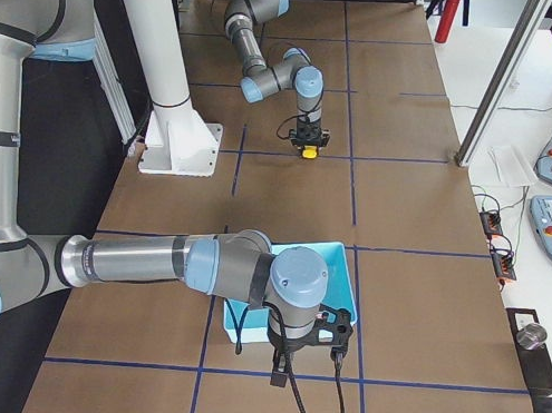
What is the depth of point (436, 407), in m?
0.97
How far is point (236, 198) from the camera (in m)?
1.35
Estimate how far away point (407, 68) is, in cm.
179.4
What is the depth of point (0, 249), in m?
0.59
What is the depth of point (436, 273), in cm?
118.8
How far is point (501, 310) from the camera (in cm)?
111.9
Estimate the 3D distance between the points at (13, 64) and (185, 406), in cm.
75.8
